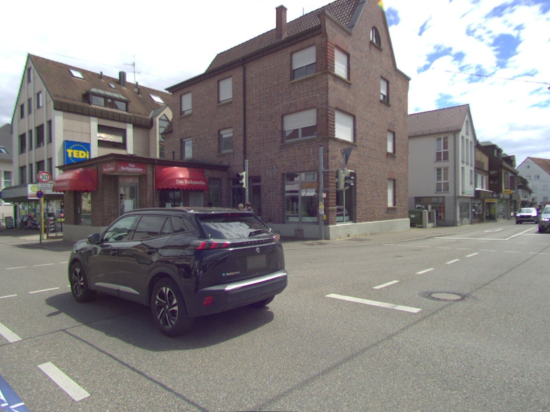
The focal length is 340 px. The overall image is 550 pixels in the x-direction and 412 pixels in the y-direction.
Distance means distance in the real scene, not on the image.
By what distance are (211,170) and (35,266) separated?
1069 centimetres

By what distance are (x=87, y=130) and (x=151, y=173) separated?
54.1 ft

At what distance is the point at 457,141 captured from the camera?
96.9ft

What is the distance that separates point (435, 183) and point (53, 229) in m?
32.1

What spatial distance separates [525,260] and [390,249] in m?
3.93

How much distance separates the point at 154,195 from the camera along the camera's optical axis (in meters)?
16.5

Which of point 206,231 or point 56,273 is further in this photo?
point 56,273

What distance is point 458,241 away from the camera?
1563cm

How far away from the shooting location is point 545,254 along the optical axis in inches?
430

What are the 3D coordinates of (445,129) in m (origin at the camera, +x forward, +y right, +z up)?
(30.08, 14.65, 6.35)

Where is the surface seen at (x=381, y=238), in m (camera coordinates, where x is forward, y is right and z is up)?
(16.66, 5.10, -1.53)

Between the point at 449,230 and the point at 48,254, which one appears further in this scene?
the point at 449,230

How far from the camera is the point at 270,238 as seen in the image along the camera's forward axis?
11.9 ft

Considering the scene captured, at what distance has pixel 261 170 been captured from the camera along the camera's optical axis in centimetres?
1831

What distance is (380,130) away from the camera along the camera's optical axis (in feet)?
66.8

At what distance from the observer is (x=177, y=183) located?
54.2ft

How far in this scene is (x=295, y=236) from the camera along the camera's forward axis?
12.6 ft

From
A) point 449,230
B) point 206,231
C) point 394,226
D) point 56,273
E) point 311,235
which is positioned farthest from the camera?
point 449,230

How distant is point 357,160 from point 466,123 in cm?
2022

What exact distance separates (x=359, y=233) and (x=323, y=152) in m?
4.78

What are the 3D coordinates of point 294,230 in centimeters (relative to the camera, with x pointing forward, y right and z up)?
(392, 22, -27)

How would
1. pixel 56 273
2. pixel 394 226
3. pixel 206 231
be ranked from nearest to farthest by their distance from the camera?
pixel 206 231 → pixel 56 273 → pixel 394 226

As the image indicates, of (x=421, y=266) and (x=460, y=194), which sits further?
(x=460, y=194)
